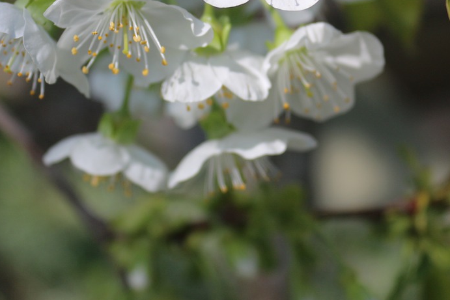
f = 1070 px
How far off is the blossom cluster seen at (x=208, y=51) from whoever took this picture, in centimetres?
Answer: About 18.7 cm.
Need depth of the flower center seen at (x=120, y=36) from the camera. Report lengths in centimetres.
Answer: About 18.7 cm.
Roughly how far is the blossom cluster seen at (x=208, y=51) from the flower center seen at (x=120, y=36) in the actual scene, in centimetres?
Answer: About 1.6 cm.
